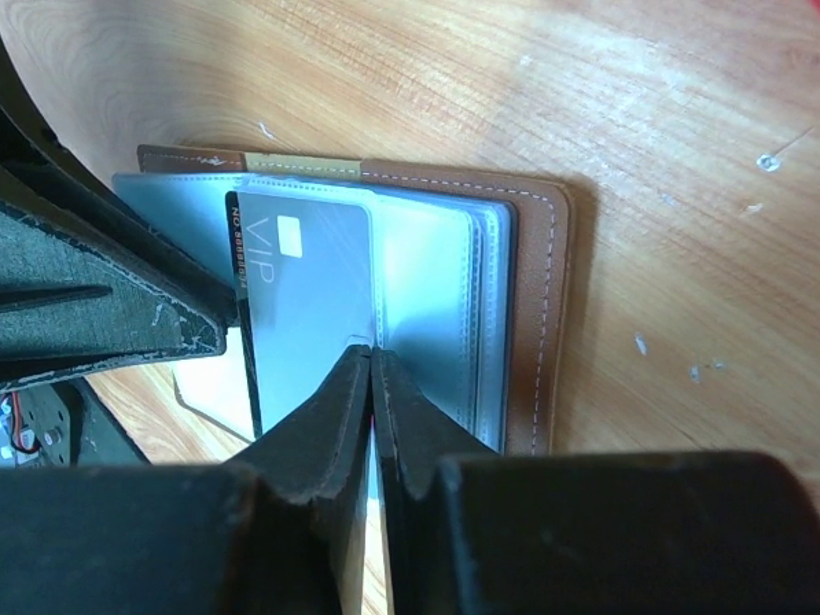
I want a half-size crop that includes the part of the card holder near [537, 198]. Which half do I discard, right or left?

Left

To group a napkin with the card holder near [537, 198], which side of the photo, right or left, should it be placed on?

Right

